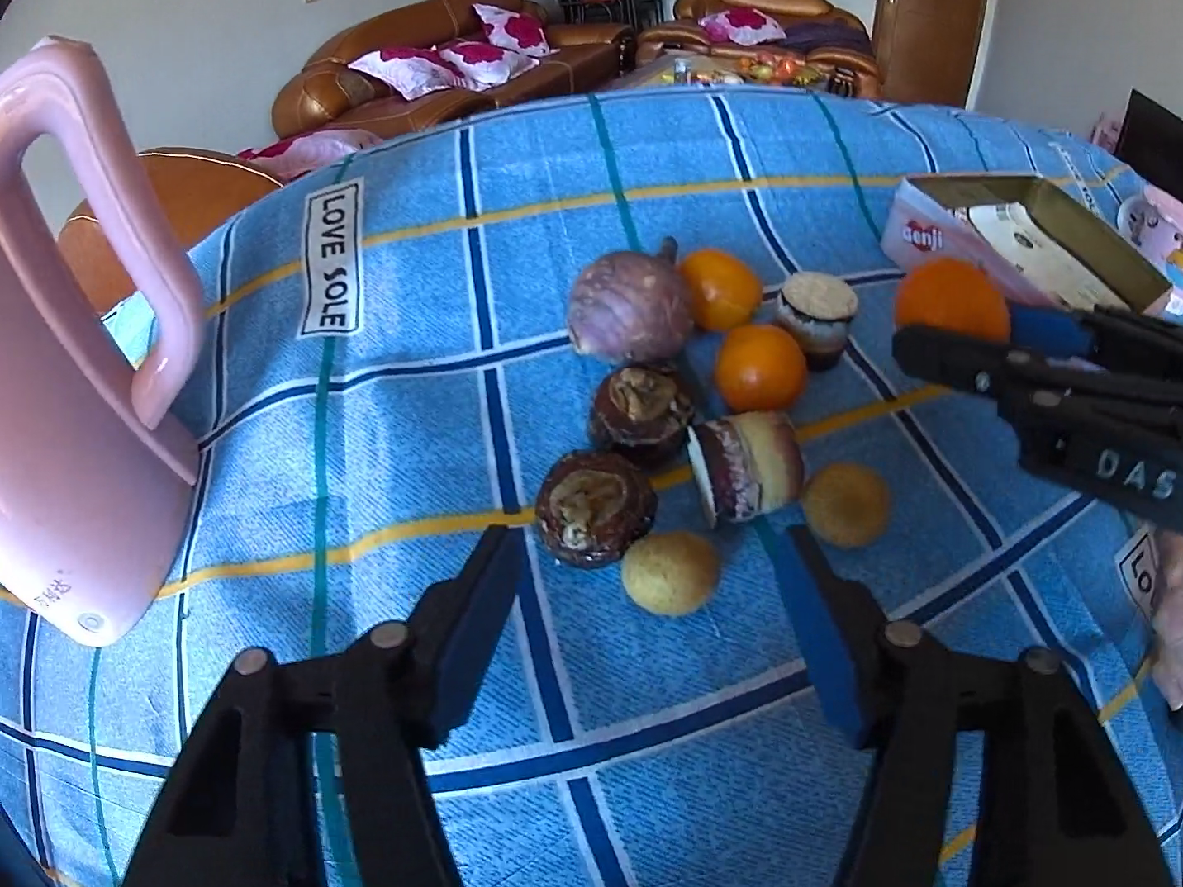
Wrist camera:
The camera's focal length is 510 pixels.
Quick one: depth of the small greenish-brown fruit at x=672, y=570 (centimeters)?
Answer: Roughly 12.7 cm.
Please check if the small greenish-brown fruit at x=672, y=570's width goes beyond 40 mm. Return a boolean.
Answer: False
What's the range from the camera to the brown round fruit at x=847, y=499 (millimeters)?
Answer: Somewhere near 144 mm.
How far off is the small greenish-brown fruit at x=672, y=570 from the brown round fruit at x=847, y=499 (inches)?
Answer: Straight line: 2.3 in.
